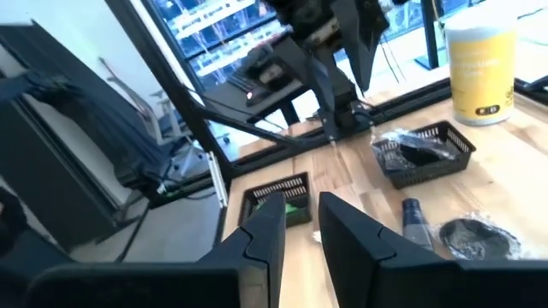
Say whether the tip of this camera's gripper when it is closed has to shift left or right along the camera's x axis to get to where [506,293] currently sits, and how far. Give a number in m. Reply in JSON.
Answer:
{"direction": "right", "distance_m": 0.019}

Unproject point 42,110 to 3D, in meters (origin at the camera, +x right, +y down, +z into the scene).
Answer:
(-1.975, -0.363, 2.283)

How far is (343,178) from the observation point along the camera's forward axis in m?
0.621

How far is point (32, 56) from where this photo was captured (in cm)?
216.5

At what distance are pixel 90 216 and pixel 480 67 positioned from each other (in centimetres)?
298.6

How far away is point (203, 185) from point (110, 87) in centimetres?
262.7

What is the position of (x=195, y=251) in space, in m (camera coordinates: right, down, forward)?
(-0.584, 0.680, 1.925)

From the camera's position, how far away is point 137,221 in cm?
258.5

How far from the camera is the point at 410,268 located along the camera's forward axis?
0.047 meters

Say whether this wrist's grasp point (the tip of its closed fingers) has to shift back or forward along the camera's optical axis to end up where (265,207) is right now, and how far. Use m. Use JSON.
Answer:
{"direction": "back", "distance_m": 0.020}

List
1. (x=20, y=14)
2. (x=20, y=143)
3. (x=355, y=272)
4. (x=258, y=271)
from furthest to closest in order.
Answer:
(x=20, y=14) > (x=20, y=143) > (x=355, y=272) > (x=258, y=271)

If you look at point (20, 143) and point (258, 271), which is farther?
point (20, 143)

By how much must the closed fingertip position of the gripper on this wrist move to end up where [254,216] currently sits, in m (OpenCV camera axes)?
(-0.018, -0.001, -0.028)

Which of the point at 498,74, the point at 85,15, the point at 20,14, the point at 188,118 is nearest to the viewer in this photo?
the point at 498,74

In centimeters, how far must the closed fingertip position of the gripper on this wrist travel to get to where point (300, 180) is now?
51.1

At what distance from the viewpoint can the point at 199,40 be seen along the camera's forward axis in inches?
138.41

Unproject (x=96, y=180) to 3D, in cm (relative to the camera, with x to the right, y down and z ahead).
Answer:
(-174.0, 25.3, 261.2)

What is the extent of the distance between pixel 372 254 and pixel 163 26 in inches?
156.59

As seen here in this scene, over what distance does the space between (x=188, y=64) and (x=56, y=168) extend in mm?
1968

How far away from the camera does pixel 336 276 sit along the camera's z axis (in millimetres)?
86

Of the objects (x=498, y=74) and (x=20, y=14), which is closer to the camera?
(x=498, y=74)

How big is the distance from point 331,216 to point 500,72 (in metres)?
0.599

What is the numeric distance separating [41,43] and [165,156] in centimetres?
149.1

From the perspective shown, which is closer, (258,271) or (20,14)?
(258,271)

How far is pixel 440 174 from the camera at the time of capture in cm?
50.8

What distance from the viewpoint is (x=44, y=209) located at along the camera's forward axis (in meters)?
2.413

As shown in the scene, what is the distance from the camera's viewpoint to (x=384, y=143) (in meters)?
0.558
